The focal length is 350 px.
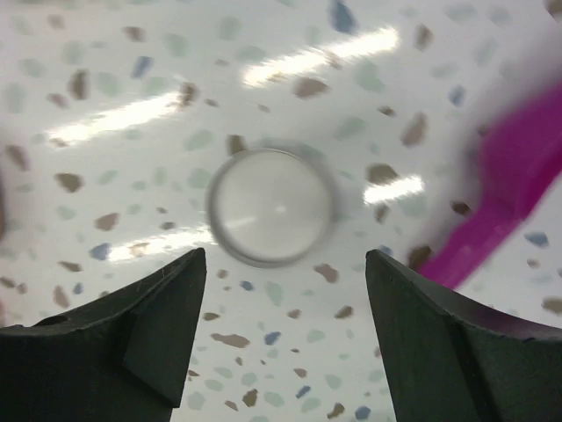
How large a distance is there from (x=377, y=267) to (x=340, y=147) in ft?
0.370

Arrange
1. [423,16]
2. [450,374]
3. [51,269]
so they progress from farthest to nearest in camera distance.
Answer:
1. [51,269]
2. [423,16]
3. [450,374]

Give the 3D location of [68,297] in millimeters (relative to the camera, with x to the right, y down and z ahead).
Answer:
(-180, 67, 282)

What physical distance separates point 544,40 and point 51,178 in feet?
1.101

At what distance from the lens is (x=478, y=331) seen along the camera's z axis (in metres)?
0.068

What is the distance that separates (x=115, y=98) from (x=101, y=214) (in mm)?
85

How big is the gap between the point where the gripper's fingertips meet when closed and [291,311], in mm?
130

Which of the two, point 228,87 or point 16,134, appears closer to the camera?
point 228,87

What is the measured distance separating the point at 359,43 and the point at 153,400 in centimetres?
20.8

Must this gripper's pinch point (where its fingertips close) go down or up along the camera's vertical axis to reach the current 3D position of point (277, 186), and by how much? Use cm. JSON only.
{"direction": "up", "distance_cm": 3.8}

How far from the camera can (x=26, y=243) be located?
27.0 cm

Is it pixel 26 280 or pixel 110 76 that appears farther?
pixel 26 280

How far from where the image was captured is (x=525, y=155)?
18.5cm

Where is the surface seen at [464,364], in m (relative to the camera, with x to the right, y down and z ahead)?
(0.035, 0.029, 0.067)

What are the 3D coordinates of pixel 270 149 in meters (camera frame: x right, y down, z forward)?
(-0.012, -0.044, 0.228)

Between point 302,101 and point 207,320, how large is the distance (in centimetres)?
18.2

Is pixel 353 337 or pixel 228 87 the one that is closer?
pixel 228 87

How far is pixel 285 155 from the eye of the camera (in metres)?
0.229

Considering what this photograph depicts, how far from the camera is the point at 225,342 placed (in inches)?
11.06

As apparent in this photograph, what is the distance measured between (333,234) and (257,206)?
57mm

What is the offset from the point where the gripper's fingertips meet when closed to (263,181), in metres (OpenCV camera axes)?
(-0.015, -0.042, 0.088)

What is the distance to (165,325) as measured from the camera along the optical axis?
10.2 centimetres

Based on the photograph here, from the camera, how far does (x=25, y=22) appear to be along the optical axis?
0.221 metres

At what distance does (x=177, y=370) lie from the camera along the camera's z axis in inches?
4.48

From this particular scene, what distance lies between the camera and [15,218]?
264 mm

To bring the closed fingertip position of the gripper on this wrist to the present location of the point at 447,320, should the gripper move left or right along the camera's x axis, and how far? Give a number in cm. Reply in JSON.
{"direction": "right", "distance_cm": 3.8}

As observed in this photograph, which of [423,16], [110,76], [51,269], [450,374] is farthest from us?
[51,269]
